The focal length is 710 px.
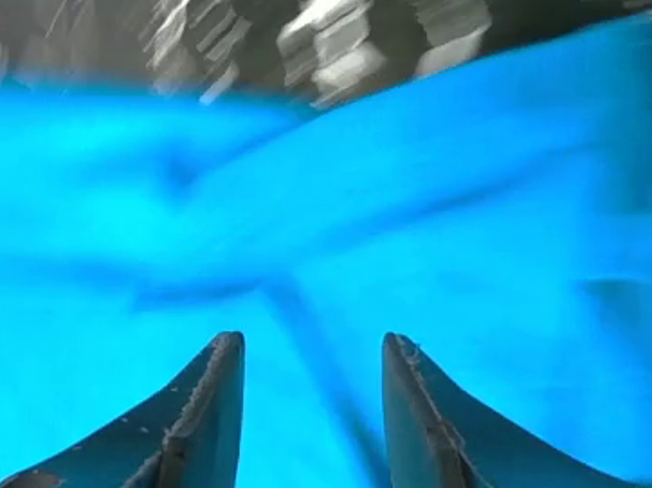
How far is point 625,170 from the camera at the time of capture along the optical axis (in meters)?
0.218

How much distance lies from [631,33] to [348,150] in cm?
9.9

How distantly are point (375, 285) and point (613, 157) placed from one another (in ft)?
0.309

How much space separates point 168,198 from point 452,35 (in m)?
0.132

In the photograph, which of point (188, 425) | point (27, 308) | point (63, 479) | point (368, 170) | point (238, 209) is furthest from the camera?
point (27, 308)

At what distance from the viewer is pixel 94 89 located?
1.016 ft

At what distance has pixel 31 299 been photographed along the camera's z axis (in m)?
0.354

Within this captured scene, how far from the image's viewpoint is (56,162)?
0.322m

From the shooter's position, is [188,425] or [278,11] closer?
[188,425]

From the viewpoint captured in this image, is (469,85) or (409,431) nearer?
(409,431)

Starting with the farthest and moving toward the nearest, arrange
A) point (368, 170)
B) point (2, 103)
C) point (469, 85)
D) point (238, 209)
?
point (2, 103) > point (238, 209) > point (368, 170) > point (469, 85)

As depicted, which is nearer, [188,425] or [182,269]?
[188,425]

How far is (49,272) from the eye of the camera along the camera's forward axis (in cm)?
34.2

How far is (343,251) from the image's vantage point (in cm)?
26.6

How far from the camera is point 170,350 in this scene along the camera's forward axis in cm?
31.5

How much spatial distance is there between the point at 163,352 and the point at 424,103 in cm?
16.3

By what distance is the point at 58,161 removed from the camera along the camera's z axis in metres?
0.321

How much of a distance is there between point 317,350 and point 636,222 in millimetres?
126

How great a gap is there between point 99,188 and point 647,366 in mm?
230

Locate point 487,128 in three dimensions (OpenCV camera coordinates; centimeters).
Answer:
(5.3, -3.8, 23.3)

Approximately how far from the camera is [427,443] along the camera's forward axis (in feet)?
0.294

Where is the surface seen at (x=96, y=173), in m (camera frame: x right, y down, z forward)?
(-0.102, -0.031, 0.311)

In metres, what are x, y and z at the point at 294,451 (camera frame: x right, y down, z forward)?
(-0.014, 0.089, 0.300)
